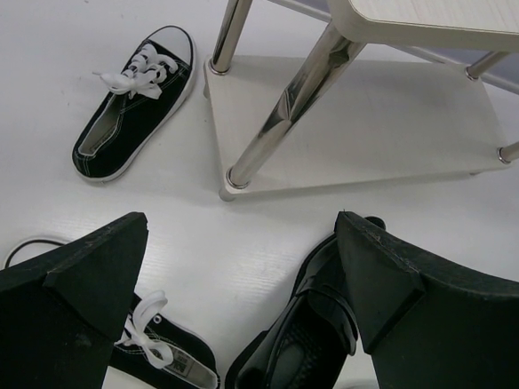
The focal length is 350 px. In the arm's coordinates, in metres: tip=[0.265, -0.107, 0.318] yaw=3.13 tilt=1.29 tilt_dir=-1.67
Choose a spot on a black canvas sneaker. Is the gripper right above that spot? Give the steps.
Black canvas sneaker: at (155, 83)
Spot straight below the gripper: (176, 286)
Error right in the picture ≈ -0.052 m
Error up in the picture ≈ 0.240 m
Picture right, in the arm's axes = (cos(yaw), sin(yaw)) = (cos(3.13), sin(3.13)) = (-1.000, 0.012)
Picture up, in the arm's axes = (-sin(yaw), cos(yaw)) = (-0.012, -1.000)
Move = error right × picture right + error up × picture up = -0.052 × (-1.000, 0.012) + 0.240 × (-0.012, -1.000) = (0.049, -0.241) m
New position = tip + move = (0.265, -0.107) + (0.049, -0.241) = (0.314, -0.348) m
Length of the move = √(0.049² + (-0.241)²) = 0.246 m
Lined up (within 0.02 m)? 0.246 ≥ 0.02, so no
